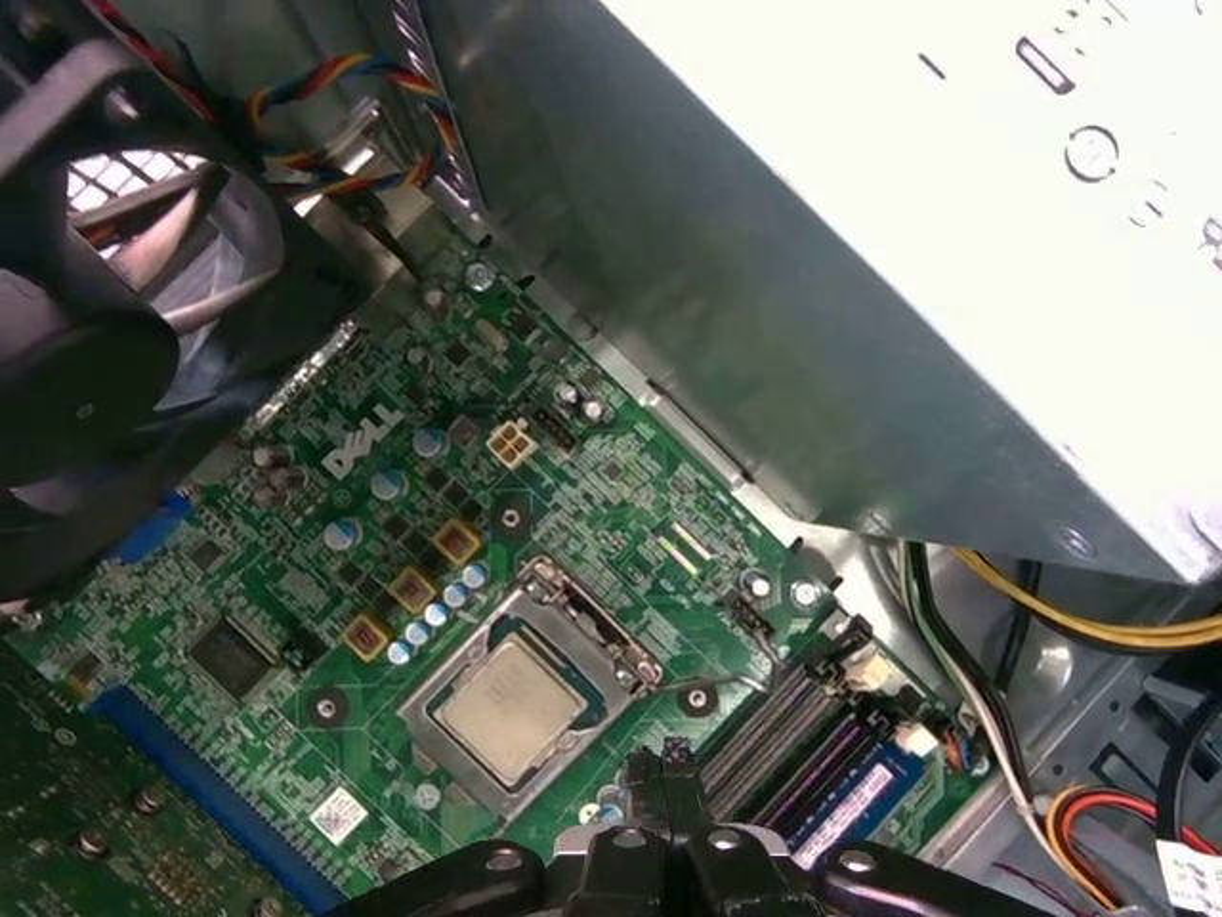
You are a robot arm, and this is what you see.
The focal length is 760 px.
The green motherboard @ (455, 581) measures 16 cm across.
